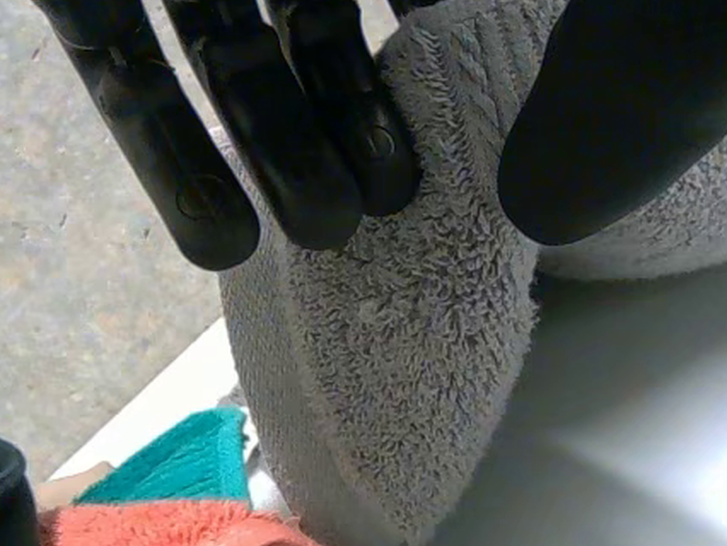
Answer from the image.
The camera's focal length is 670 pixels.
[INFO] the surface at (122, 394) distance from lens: 602 millimeters
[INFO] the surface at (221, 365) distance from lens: 521 millimeters
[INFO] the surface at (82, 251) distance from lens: 573 millimeters
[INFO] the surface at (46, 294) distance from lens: 568 millimeters
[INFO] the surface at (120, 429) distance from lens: 563 millimeters
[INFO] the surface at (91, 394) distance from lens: 593 millimeters
